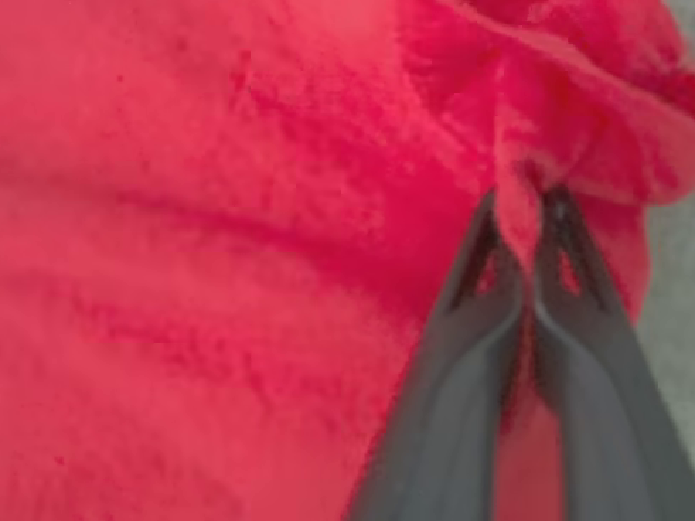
Question: How far away does the surface at (x=142, y=30) sit from the point where this was shot? (Unit: inches)
Answer: 6.0 in

Question: What is the distance between the surface at (x=128, y=448) and the surface at (x=227, y=126), measured point to point? (Unit: inches)
Answer: 2.7 in

Question: What's the depth of the surface at (x=245, y=429) in this frame? (Unit: inches)
Answer: 5.9 in

Question: Checking: how far is the surface at (x=142, y=30) from the surface at (x=119, y=181)? (Unit: inches)
Answer: 1.2 in

Question: What distance is the surface at (x=227, y=126) from the camera at? (Unit: inches)
Answer: 5.8 in

Question: Less than 12 in between the lens and the surface at (x=235, y=356)?
Answer: Yes

Question: Looking at this photo, what's the depth of the surface at (x=128, y=448)? (Unit: inches)
Answer: 6.3 in

